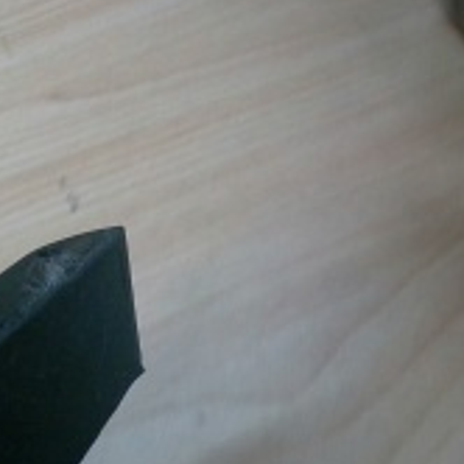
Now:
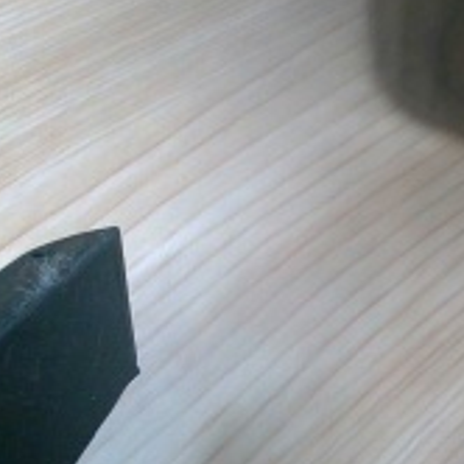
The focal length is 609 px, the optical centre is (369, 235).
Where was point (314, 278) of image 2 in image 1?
out of view
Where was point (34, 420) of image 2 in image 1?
on the gripper
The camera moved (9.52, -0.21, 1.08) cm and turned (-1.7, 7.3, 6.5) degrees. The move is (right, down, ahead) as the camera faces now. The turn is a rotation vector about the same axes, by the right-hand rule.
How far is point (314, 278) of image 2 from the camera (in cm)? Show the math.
Match in image 1: out of view, so can't triangulate
Estimated depth: about 13.3 cm
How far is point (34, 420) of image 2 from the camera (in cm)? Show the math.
Match in image 1: it moves with the camera, so can't triangulate
Estimated depth: about 6.4 cm
